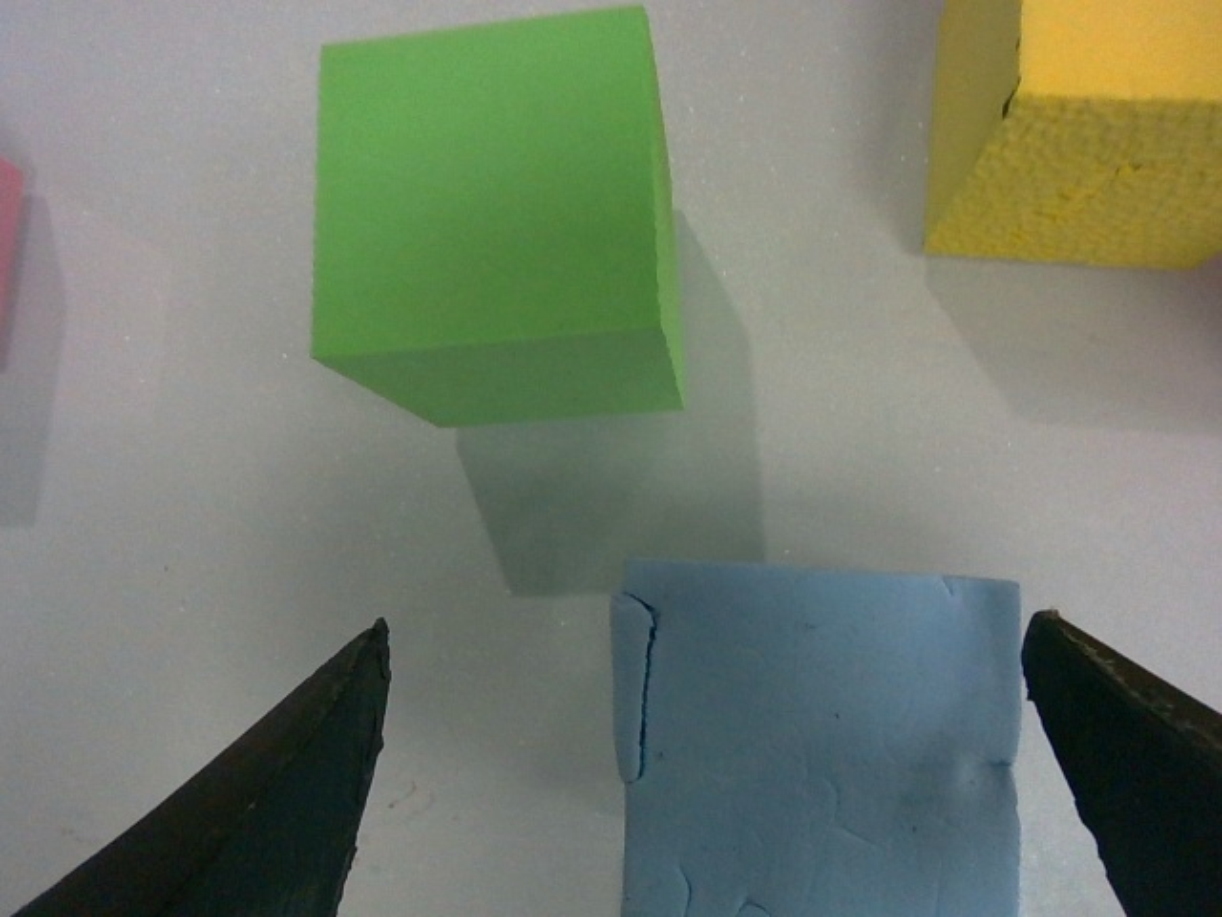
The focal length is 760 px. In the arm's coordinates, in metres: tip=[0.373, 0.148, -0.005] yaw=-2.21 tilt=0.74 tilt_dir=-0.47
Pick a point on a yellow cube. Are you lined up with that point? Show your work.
Yellow cube: at (1079, 134)
Going straight down, the gripper lands at: (676, 637)
Offset right in the image ≈ 0.071 m
Offset up in the image ≈ 0.087 m
Image right, in the arm's axes = (cos(yaw), sin(yaw)) = (cos(-2.21), sin(-2.21)) = (-0.597, -0.803)
Image up, in the arm's axes = (-sin(yaw), cos(yaw)) = (0.803, -0.597)
Move = offset right * image right + offset up * image up = 0.071 * (-0.597, -0.803) + 0.087 * (0.803, -0.597) = (0.027, -0.109) m
Goal = tip + move = (0.373, 0.148) + (0.027, -0.109) = (0.400, 0.039) m
Length of the move = sqrt(0.027^2 + (-0.109)^2) = 0.112 m
Lined up (within 0.02 m)? 0.112 >= 0.02, so no
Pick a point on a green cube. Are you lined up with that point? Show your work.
Green cube: at (493, 239)
Going straight down, the gripper lands at: (676, 637)
Offset right in the image ≈ -0.032 m
Offset up in the image ≈ 0.068 m
Image right, in the arm's axes = (cos(yaw), sin(yaw)) = (cos(-2.21), sin(-2.21)) = (-0.597, -0.803)
Image up, in the arm's axes = (-sin(yaw), cos(yaw)) = (0.803, -0.597)
Move = offset right * image right + offset up * image up = -0.032 * (-0.597, -0.803) + 0.068 * (0.803, -0.597) = (0.074, -0.015) m
Goal = tip + move = (0.373, 0.148) + (0.074, -0.015) = (0.447, 0.133) m
Length of the move = sqrt(0.074^2 + (-0.015)^2) = 0.076 m
Lined up (within 0.02 m)? 0.076 >= 0.02, so no
